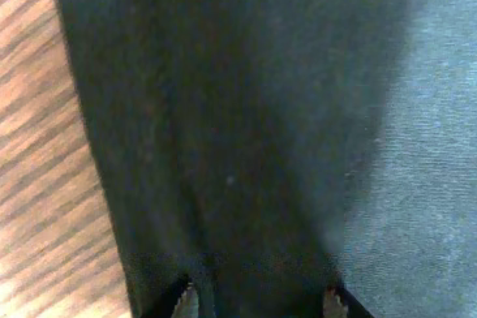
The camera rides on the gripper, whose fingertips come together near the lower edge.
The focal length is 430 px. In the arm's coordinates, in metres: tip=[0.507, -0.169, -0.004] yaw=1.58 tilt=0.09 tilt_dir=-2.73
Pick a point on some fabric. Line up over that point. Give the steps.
Fabric: pixel (378, 87)
Where the gripper would land: (257, 304)
Gap right in the image ≈ 0.022 m
Gap up in the image ≈ 0.049 m
Image right, in the arm's axes = (cos(yaw), sin(yaw)) = (cos(1.58), sin(1.58)) = (-0.009, 1.000)
Image up, in the arm's axes = (-sin(yaw), cos(yaw)) = (-1.000, -0.009)
Move = gap right × image right + gap up × image up = 0.022 × (-0.009, 1.000) + 0.049 × (-1.000, -0.009) = (-0.049, 0.022) m
Goal = tip + move = (0.507, -0.169) + (-0.049, 0.022) = (0.458, -0.147) m
Distance to move = √((-0.049)² + 0.022²) = 0.054 m
Lined up already (within 0.02 m)? 0.054 ≥ 0.02, so no
